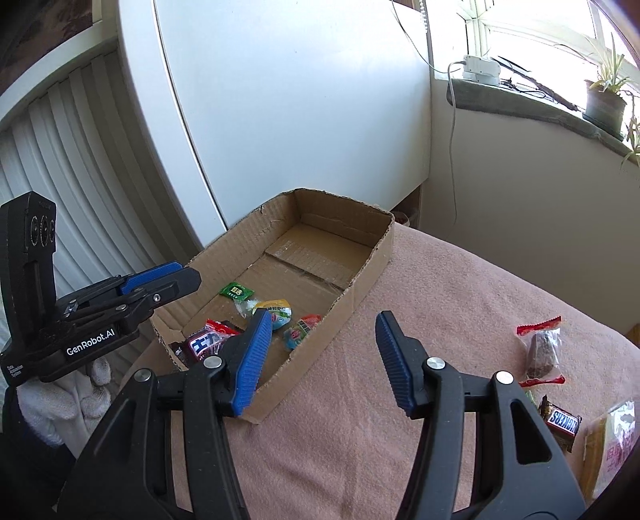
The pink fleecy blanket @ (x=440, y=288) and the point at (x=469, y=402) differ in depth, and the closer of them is the point at (x=469, y=402).
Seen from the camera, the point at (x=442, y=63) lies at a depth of 46.3 cm.
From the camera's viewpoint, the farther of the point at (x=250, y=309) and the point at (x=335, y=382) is the point at (x=250, y=309).
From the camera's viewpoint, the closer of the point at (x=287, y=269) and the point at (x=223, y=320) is the point at (x=223, y=320).
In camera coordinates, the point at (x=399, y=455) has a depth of 14.0 cm.
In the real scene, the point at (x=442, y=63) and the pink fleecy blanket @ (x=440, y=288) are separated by 62.7 cm, point to point.
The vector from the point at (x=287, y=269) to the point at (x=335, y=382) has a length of 15.7 cm.
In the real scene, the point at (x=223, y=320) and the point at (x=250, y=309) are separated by 3.8 cm, point to point.
